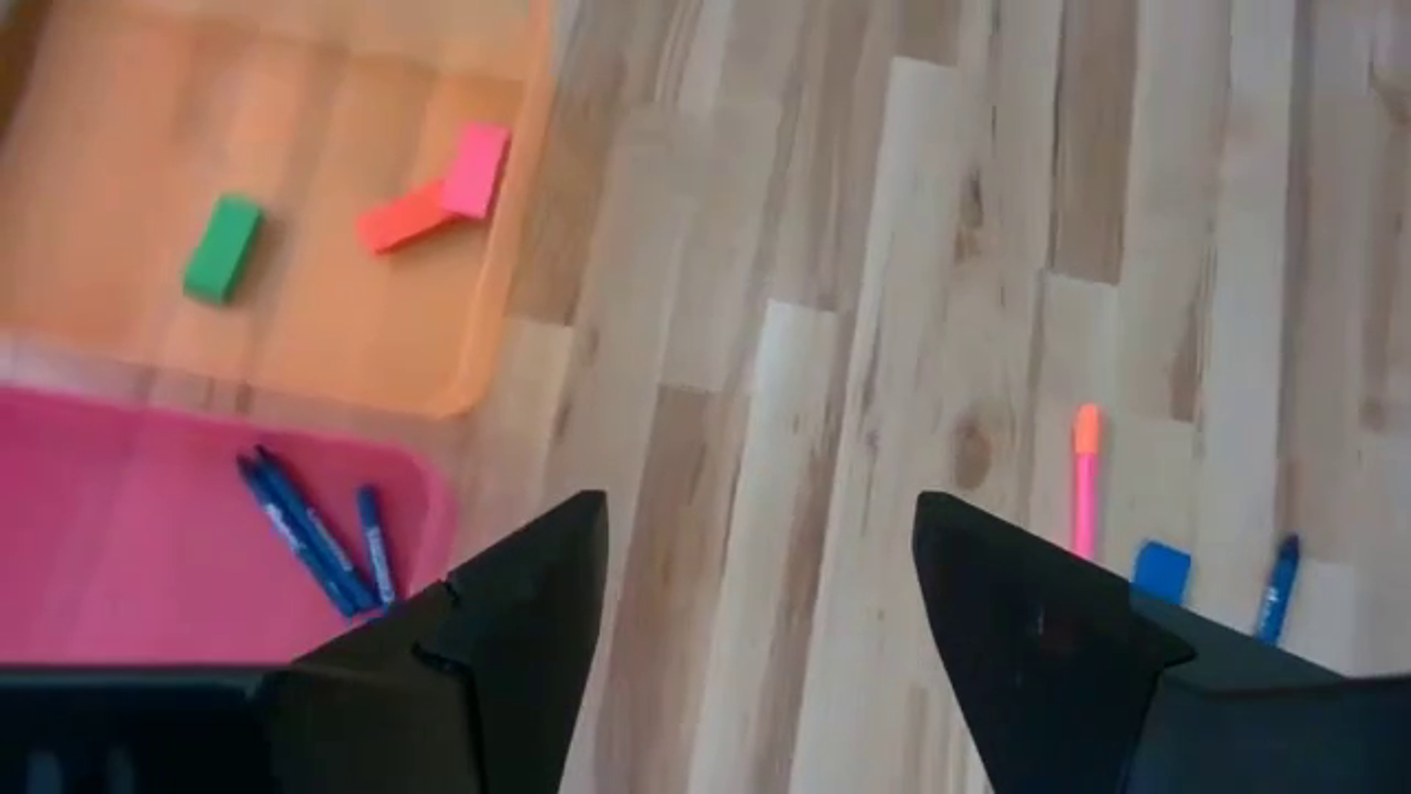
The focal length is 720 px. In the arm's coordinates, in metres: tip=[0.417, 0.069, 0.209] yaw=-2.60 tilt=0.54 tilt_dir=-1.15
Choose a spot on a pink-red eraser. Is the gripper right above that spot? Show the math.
Pink-red eraser: pixel (472, 177)
Spot straight below the gripper: (701, 536)
Gap right in the image ≈ -0.106 m
Gap up in the image ≈ 0.162 m
Image right, in the arm's axes = (cos(yaw), sin(yaw)) = (cos(-2.60), sin(-2.60)) = (-0.857, -0.516)
Image up, in the arm's axes = (-sin(yaw), cos(yaw)) = (0.516, -0.857)
Move = gap right × image right + gap up × image up = -0.106 × (-0.857, -0.516) + 0.162 × (0.516, -0.857) = (0.174, -0.084) m
Target = tip + move = (0.417, 0.069) + (0.174, -0.084) = (0.591, -0.015) m
Distance to move = √(0.174² + (-0.084)²) = 0.193 m
Lined up (within 0.02 m)? 0.193 ≥ 0.02, so no
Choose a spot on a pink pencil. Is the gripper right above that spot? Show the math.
Pink pencil: pixel (1090, 415)
Spot straight below the gripper: (701, 536)
Gap right in the image ≈ 0.187 m
Gap up in the image ≈ 0.055 m
Image right, in the arm's axes = (cos(yaw), sin(yaw)) = (cos(-2.60), sin(-2.60)) = (-0.857, -0.516)
Image up, in the arm's axes = (-sin(yaw), cos(yaw)) = (0.516, -0.857)
Move = gap right × image right + gap up × image up = 0.187 × (-0.857, -0.516) + 0.055 × (0.516, -0.857) = (-0.132, -0.144) m
Target = tip + move = (0.417, 0.069) + (-0.132, -0.144) = (0.285, -0.075) m
Distance to move = √((-0.132)² + (-0.144)²) = 0.195 m
Lined up (within 0.02 m)? 0.195 ≥ 0.02, so no
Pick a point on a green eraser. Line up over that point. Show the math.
Green eraser: pixel (217, 261)
Spot straight below the gripper: (701, 536)
Gap right in the image ≈ -0.216 m
Gap up in the image ≈ 0.120 m
Image right, in the arm's axes = (cos(yaw), sin(yaw)) = (cos(-2.60), sin(-2.60)) = (-0.857, -0.516)
Image up, in the arm's axes = (-sin(yaw), cos(yaw)) = (0.516, -0.857)
Move = gap right × image right + gap up × image up = -0.216 × (-0.857, -0.516) + 0.120 × (0.516, -0.857) = (0.247, 0.009) m
Target = tip + move = (0.417, 0.069) + (0.247, 0.009) = (0.664, 0.078) m
Distance to move = √(0.247² + 0.009²) = 0.247 m
Lined up to begin with (within 0.02 m)? 0.247 ≥ 0.02, so no
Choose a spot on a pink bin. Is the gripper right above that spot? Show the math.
Pink bin: pixel (155, 576)
Spot straight below the gripper: (701, 536)
Gap right in the image ≈ -0.234 m
Gap up in the image ≈ -0.017 m
Image right, in the arm's axes = (cos(yaw), sin(yaw)) = (cos(-2.60), sin(-2.60)) = (-0.857, -0.516)
Image up, in the arm's axes = (-sin(yaw), cos(yaw)) = (0.516, -0.857)
Move = gap right × image right + gap up × image up = -0.234 × (-0.857, -0.516) + (-0.017) × (0.516, -0.857) = (0.192, 0.135) m
Target = tip + move = (0.417, 0.069) + (0.192, 0.135) = (0.609, 0.204) m
Distance to move = √(0.192² + 0.135²) = 0.235 m
Lined up (within 0.02 m)? 0.235 ≥ 0.02, so no
